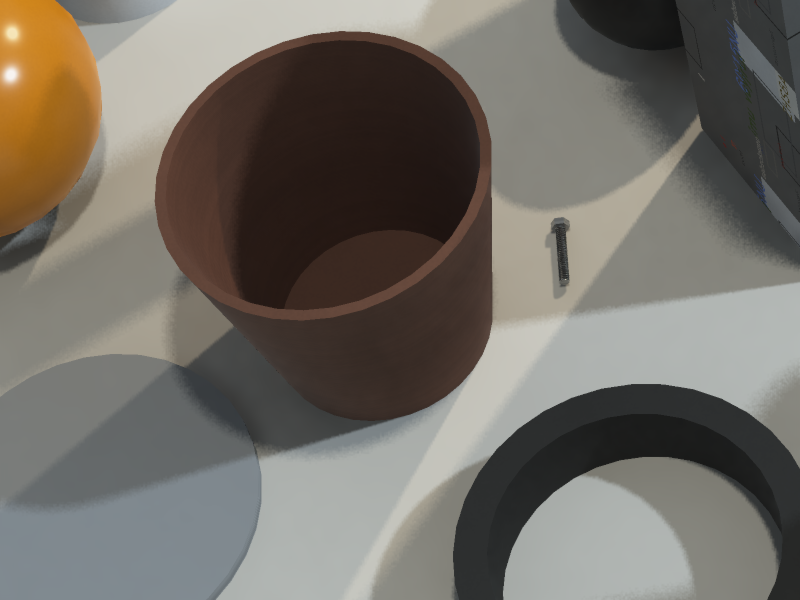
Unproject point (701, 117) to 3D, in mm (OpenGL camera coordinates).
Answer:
(86, 52, -836)

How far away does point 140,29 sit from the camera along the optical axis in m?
0.904

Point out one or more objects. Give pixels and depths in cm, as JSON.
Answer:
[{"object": "cup", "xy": [340, 217], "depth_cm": 83.7}]

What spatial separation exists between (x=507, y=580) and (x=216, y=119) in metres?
0.146

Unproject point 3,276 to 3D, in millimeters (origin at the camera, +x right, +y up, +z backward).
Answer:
(-117, 7, -866)

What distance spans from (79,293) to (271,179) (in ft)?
0.256

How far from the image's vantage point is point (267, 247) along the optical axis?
32.46 inches

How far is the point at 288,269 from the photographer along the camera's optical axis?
83.5 cm

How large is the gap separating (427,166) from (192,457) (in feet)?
0.340

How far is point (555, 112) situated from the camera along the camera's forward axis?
2.811ft

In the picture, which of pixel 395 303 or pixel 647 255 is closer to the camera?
pixel 395 303

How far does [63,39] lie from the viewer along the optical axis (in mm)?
836

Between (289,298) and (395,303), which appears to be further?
(289,298)

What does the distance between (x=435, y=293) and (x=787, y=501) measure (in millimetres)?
104

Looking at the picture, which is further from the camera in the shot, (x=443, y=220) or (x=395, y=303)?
(x=443, y=220)

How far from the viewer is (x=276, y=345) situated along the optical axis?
30.26 inches

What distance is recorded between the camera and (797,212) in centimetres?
79.7

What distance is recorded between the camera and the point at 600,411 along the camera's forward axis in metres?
0.774
